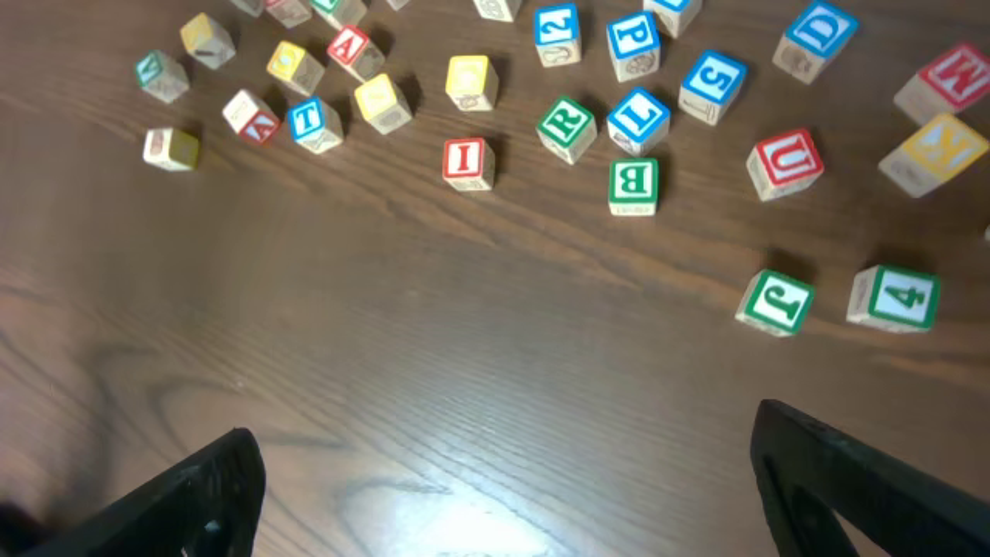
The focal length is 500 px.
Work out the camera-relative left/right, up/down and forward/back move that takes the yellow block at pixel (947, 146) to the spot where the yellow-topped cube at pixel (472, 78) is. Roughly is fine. left: 0.27 m / up: 0.07 m / forward: 0.09 m
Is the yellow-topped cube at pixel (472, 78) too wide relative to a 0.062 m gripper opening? no
